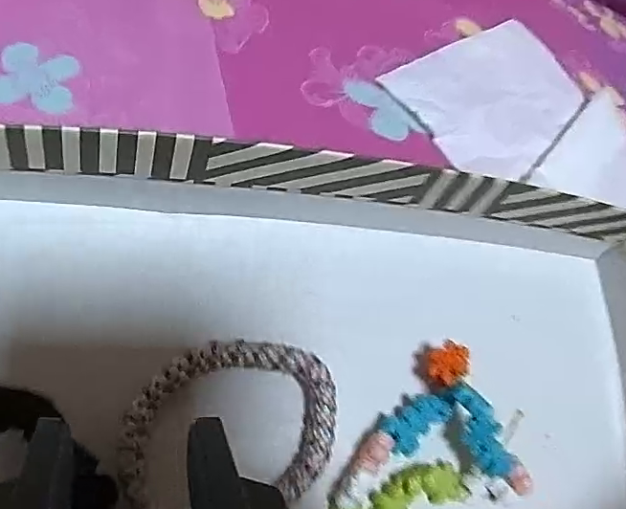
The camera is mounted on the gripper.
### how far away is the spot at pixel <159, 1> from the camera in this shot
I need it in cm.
Maybe 22.9 centimetres.

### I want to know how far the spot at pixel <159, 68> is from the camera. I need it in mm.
Somewhere near 214 millimetres.

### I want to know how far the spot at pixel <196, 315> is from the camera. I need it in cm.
Approximately 17.0 centimetres.

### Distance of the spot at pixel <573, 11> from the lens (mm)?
362 millimetres from the camera.

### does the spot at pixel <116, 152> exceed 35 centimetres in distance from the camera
Nope

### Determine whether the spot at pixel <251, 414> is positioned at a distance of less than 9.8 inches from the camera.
Yep

